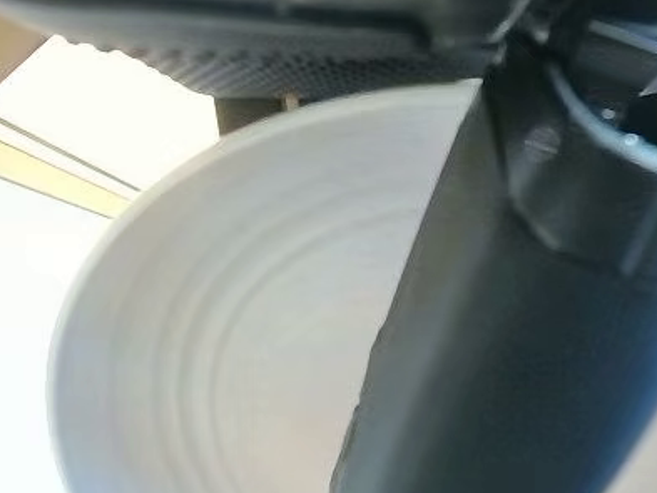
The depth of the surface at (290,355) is 15.8 cm.
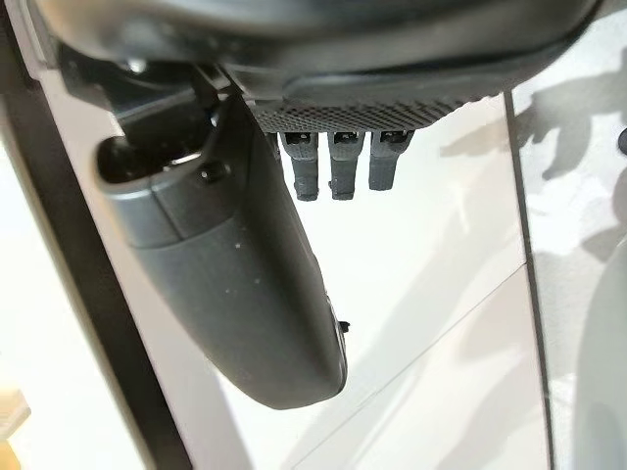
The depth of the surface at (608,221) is 64.2 cm.
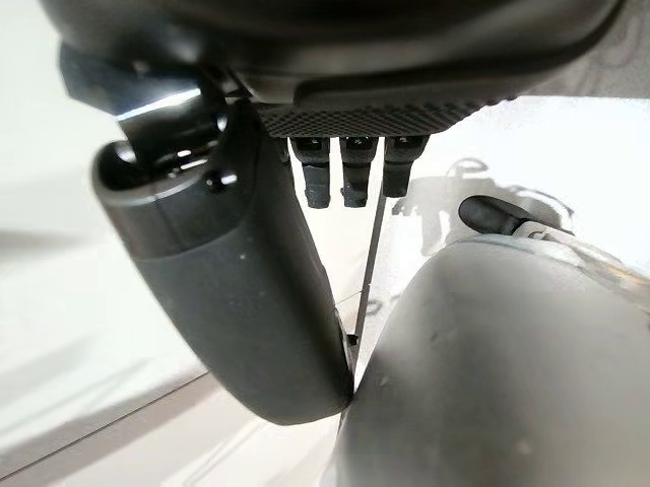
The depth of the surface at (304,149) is 15.0 cm.
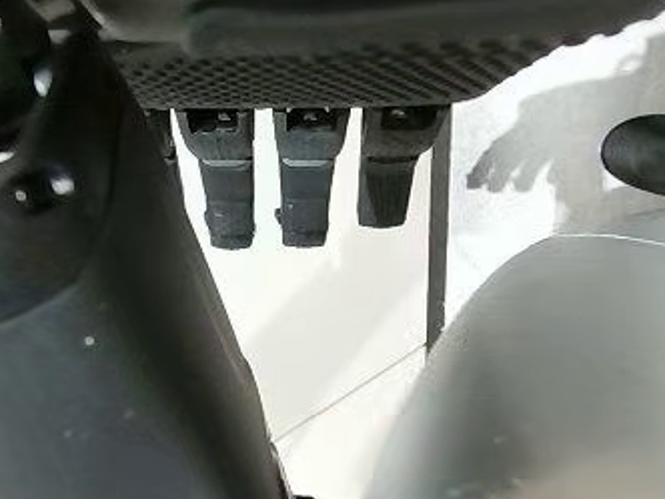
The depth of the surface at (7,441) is 5.3 cm.
